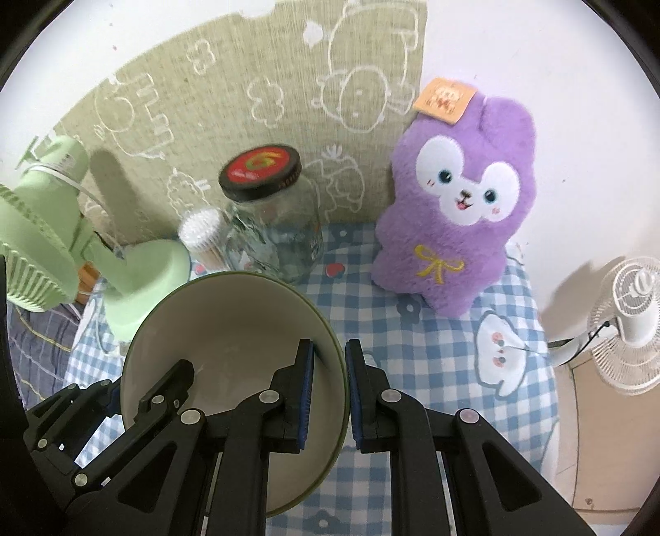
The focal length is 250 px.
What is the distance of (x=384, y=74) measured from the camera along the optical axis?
0.540 feet

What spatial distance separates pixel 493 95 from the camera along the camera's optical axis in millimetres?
154

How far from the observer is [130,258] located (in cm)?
31.9

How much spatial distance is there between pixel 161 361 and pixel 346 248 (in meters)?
0.24

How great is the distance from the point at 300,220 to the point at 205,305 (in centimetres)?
11.9

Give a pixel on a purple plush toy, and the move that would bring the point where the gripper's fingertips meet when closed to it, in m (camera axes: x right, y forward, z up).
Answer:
(454, 215), offset (0.098, 0.048, 0.090)

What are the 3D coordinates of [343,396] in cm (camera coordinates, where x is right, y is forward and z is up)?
(0.6, 9.5, -4.6)

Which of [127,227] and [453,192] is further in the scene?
[127,227]

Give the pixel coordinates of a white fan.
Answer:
(631, 326)

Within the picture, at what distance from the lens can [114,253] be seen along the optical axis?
0.25 meters

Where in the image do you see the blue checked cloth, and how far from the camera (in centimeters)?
(417, 355), 23.2 centimeters

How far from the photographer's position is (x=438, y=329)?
0.24m

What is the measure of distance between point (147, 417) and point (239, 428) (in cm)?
6.1

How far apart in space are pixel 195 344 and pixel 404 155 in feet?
0.71

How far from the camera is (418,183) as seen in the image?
0.613ft

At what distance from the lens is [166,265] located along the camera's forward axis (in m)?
0.30

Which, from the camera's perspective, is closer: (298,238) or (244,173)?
(244,173)

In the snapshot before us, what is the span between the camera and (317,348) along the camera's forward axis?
4.70 inches

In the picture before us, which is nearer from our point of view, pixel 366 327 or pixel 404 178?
pixel 404 178

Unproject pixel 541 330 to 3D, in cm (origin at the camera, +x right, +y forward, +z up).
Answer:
(25.8, 22.3, -5.8)
